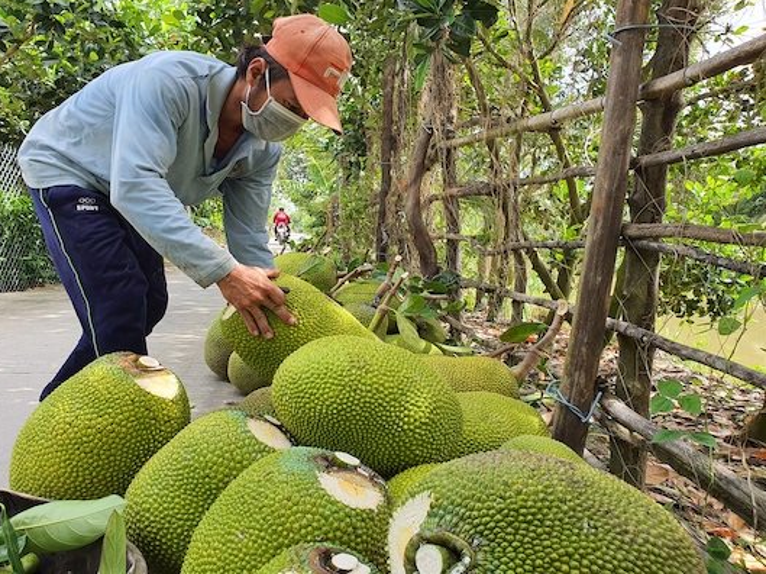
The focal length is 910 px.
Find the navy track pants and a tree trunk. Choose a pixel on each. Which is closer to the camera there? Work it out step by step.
Navy track pants: at (100, 274), depth ≈ 209.2 cm
Tree trunk: at (424, 163), depth ≈ 340.2 cm
Comparison: 209.2 < 340.2
Closer: navy track pants
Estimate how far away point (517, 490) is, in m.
1.18
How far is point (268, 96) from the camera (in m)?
2.06
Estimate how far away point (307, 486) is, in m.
1.32
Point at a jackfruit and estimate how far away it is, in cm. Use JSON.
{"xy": [367, 403], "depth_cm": 152.4}
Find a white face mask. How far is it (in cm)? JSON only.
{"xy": [270, 118], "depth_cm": 209.2}
